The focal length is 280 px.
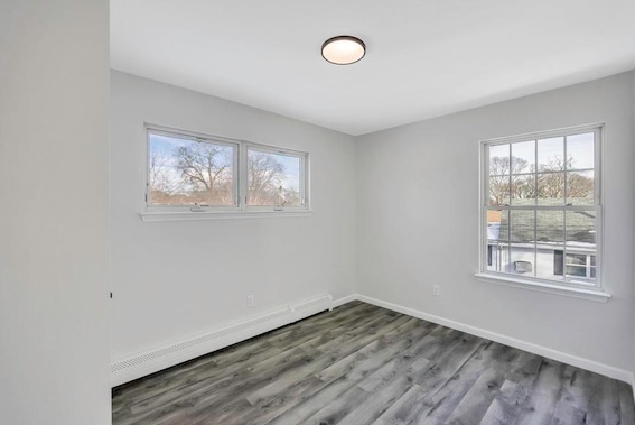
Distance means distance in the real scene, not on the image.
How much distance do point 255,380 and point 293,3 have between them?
2703 millimetres

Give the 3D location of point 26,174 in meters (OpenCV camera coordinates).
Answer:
(-0.94, -0.12, 0.90)

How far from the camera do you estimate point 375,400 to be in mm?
2127

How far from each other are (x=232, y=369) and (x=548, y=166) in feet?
11.6

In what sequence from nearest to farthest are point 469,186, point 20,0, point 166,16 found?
1. point 20,0
2. point 166,16
3. point 469,186

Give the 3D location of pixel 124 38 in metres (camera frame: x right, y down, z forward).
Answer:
(-1.29, -1.17, 1.84)

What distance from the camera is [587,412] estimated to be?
199cm

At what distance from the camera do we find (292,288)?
3.53 m

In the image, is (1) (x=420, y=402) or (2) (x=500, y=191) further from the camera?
(2) (x=500, y=191)

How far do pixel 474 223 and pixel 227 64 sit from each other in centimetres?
296

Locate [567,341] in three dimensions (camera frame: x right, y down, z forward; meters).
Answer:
(2.26, 1.16, 2.56)

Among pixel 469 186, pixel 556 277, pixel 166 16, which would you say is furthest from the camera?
pixel 469 186

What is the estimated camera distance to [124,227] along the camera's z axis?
2.32 m

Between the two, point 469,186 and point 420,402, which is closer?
point 420,402

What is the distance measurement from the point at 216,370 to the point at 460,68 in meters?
3.26

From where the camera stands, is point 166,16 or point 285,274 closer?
point 166,16

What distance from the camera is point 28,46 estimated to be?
89 cm

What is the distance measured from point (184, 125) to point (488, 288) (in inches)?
140

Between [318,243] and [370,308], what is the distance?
3.90ft

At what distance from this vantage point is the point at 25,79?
89 centimetres

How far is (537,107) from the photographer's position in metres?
2.68

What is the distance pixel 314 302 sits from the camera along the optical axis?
3686mm

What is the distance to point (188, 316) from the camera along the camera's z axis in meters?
2.66
